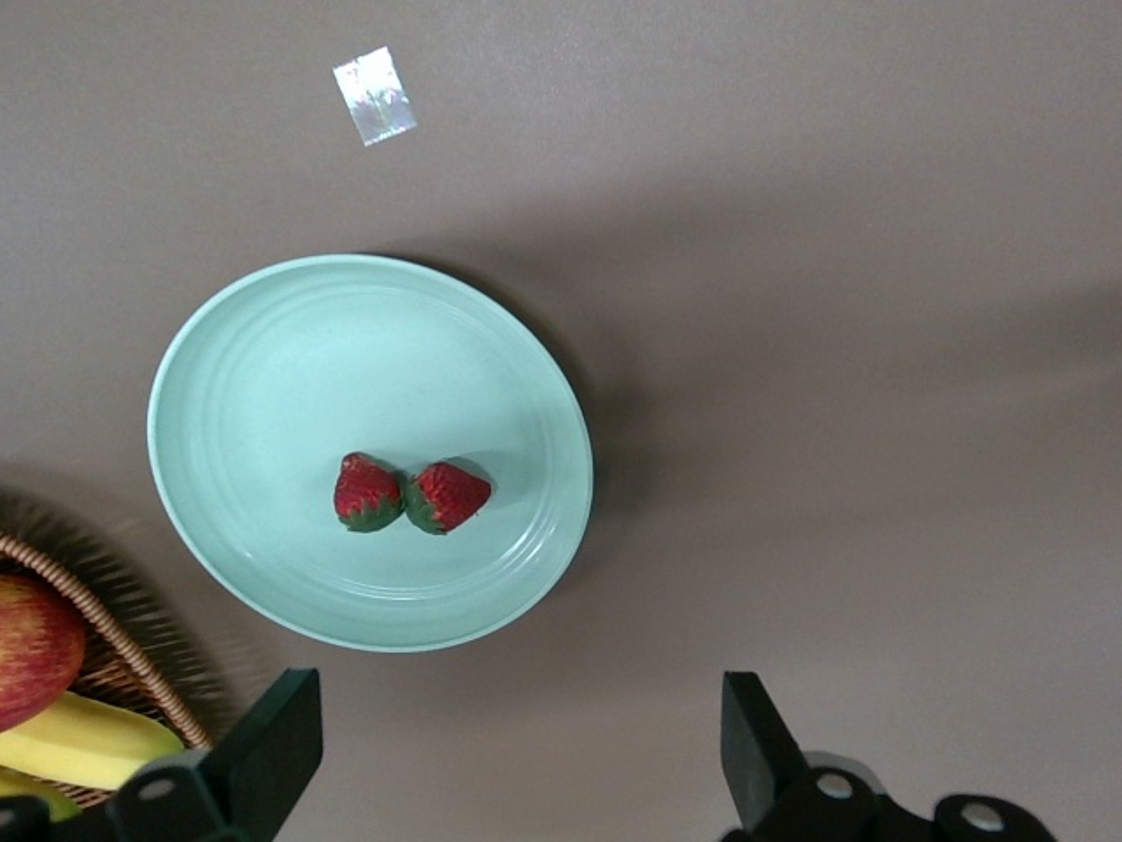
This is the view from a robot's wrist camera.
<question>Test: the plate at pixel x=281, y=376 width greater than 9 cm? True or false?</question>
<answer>True.</answer>
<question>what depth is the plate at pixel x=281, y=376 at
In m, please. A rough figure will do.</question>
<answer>0.31 m.</answer>
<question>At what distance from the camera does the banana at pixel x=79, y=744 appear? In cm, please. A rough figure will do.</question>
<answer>34 cm.</answer>
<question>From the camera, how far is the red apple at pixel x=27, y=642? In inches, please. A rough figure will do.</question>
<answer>12 in.</answer>
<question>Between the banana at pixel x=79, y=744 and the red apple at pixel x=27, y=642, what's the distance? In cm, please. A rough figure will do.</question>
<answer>7 cm.</answer>
